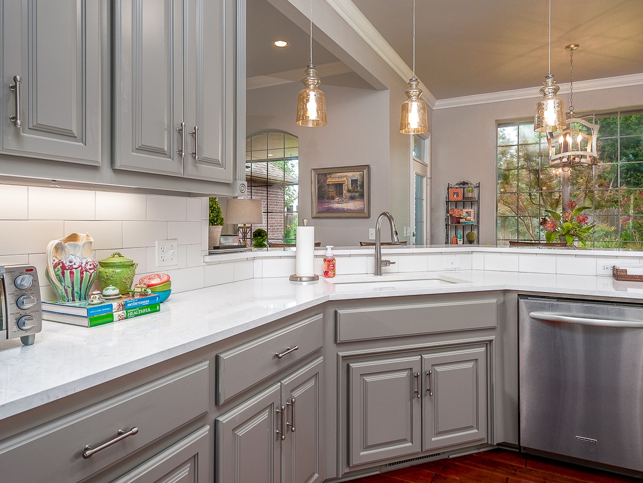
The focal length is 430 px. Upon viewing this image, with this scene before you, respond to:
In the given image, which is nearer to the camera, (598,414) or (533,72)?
(598,414)

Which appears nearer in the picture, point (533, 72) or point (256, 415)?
point (256, 415)

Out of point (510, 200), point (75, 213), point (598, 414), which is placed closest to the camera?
point (75, 213)

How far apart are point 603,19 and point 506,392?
335 centimetres

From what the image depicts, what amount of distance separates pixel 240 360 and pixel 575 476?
1.76 metres

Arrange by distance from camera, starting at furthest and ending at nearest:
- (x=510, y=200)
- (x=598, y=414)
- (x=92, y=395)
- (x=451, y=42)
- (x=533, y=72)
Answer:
(x=510, y=200) → (x=533, y=72) → (x=451, y=42) → (x=598, y=414) → (x=92, y=395)

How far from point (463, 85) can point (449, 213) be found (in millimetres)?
1727

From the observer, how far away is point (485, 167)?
19.0ft

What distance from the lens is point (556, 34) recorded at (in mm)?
3814

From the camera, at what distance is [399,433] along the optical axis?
202cm

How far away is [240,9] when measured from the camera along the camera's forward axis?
1.90m

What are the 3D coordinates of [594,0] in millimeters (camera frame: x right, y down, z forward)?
(2155, -1900, 3182)

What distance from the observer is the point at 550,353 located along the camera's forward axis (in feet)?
6.72

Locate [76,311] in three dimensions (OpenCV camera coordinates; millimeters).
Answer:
(-728, 206, 1345)

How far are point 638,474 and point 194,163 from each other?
242 centimetres

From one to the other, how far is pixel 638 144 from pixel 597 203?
0.85 meters

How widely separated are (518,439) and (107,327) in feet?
6.47

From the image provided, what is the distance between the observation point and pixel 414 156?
5434mm

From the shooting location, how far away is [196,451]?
122 cm

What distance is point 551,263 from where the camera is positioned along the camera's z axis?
2.55 metres

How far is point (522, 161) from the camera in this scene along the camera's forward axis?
5637 millimetres

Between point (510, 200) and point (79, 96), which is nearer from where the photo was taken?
point (79, 96)

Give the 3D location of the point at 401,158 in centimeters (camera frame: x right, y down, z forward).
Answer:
(95, -98, 500)
